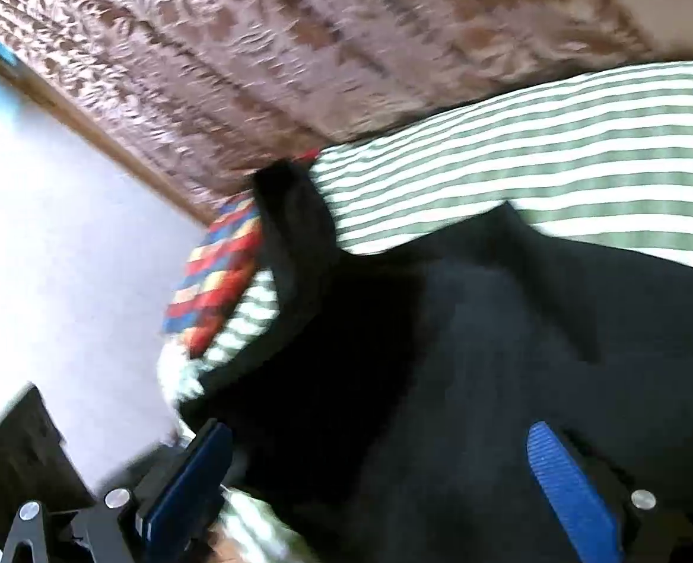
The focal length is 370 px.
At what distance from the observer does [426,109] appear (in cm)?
47.2

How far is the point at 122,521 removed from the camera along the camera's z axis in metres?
0.06

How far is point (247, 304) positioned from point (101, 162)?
153.9cm

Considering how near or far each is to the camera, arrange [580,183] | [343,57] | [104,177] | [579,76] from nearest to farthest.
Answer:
[580,183]
[579,76]
[343,57]
[104,177]

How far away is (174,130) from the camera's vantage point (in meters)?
0.73

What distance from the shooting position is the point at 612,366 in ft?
0.40

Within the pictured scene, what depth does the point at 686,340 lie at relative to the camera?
9.6cm

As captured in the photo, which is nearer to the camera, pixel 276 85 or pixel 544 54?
pixel 544 54

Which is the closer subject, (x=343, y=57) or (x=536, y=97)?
(x=536, y=97)

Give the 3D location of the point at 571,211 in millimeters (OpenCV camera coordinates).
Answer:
(150, -52, 210)

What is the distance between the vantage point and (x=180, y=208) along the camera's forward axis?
5.567 feet

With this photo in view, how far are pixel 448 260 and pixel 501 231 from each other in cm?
4.3

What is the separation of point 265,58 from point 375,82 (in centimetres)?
16.2

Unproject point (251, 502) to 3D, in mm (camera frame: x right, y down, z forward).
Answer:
(-89, 193, 273)

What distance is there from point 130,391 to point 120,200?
0.93 metres

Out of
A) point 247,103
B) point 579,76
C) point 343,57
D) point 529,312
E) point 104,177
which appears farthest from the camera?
point 104,177

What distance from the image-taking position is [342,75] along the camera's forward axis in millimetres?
437

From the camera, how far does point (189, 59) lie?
50.8cm

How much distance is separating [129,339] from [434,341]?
68.45 inches

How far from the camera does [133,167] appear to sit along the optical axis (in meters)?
1.49

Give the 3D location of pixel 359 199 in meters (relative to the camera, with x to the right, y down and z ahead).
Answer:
(0.017, -0.111, 0.481)

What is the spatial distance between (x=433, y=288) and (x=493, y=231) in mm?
53

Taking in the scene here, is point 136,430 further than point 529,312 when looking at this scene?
Yes
